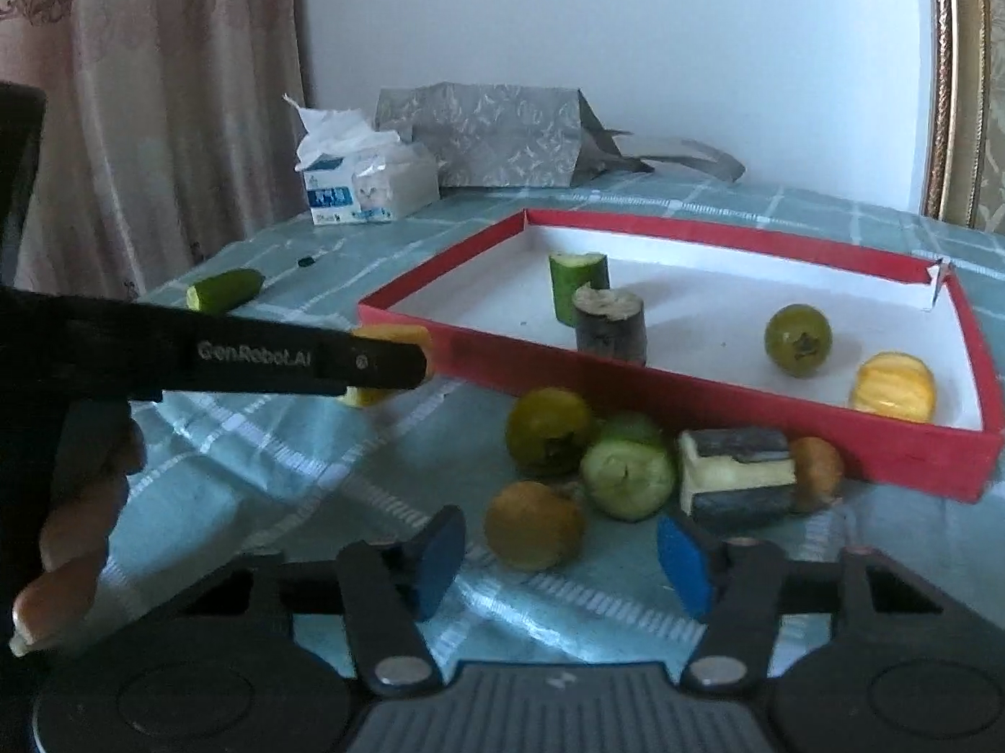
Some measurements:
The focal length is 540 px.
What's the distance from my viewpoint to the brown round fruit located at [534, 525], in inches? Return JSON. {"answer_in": 6}
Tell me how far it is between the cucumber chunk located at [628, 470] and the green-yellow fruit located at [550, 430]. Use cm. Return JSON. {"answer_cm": 3}
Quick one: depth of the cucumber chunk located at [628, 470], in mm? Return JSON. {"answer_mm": 176}
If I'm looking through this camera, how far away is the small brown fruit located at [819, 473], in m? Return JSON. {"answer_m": 0.17}
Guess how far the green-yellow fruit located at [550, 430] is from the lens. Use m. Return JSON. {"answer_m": 0.19}
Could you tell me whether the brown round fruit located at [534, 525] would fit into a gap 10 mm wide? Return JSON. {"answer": false}
